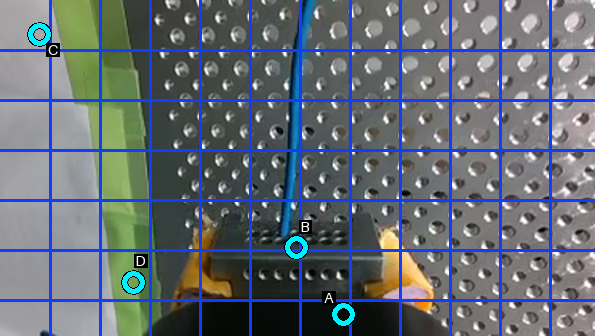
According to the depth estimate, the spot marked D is 37.4 cm from the camera.
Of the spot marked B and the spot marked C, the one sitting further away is the spot marked C.
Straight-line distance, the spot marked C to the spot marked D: 19.1 cm.
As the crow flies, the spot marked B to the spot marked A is 3.6 cm.
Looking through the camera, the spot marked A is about 8.2 cm away.
